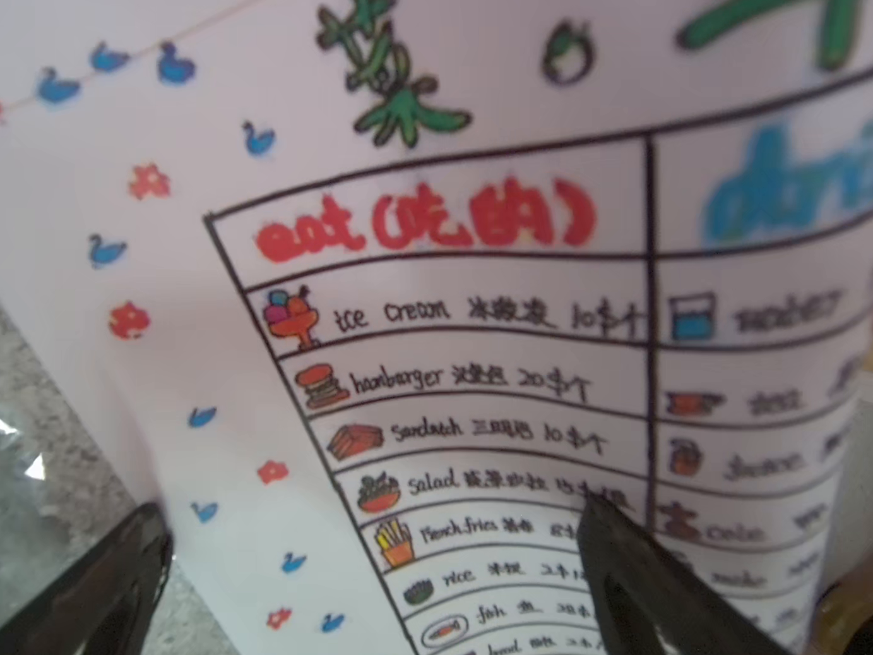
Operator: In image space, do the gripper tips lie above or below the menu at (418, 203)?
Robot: below
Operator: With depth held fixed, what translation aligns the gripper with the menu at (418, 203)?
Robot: right 0.8 cm, up 6.6 cm
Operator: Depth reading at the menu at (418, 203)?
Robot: approx. 7.3 cm
